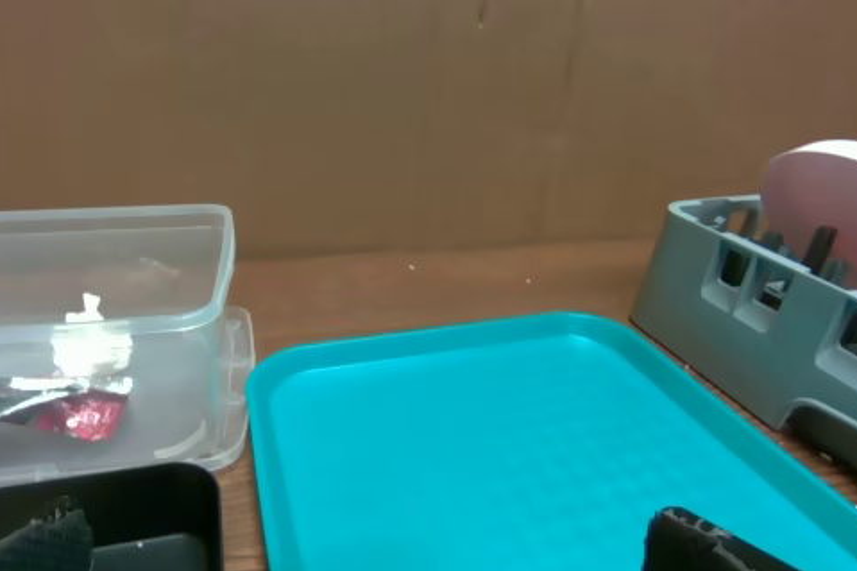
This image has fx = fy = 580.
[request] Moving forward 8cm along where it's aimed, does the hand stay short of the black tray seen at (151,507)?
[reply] yes
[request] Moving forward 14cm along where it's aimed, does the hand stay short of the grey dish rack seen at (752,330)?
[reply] yes
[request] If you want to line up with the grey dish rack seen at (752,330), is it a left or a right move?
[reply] right
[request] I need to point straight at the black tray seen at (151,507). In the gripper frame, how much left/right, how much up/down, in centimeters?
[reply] left 10.8cm / down 13.7cm
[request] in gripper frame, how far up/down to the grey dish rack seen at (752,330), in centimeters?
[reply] down 10.6cm
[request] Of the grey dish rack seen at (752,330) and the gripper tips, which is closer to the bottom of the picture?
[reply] the gripper tips
